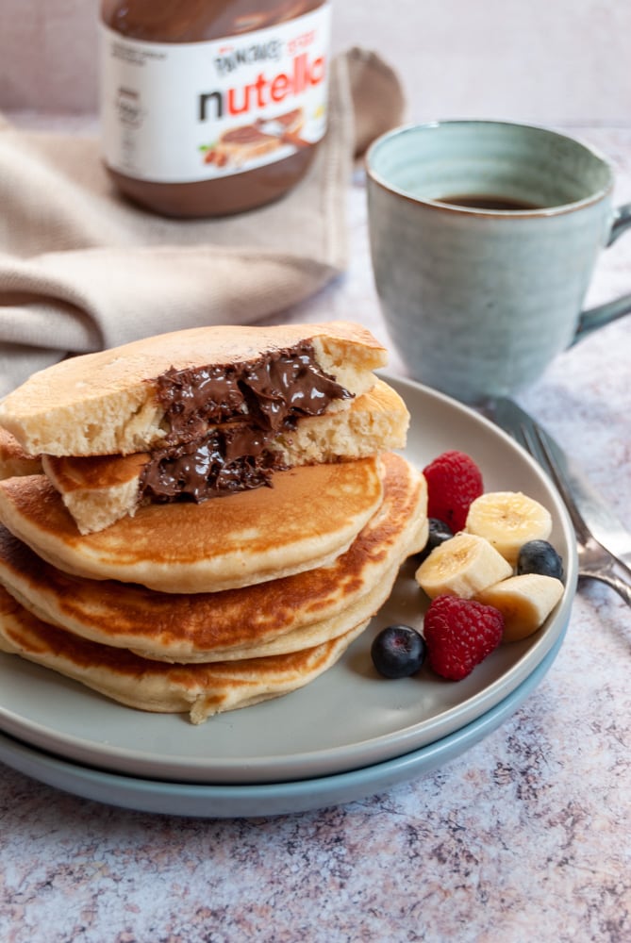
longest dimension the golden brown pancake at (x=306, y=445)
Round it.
about 10 cm

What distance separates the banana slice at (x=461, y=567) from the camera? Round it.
about 42 cm

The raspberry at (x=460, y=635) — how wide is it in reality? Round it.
about 2 cm

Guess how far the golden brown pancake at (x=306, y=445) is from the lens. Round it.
about 43 cm

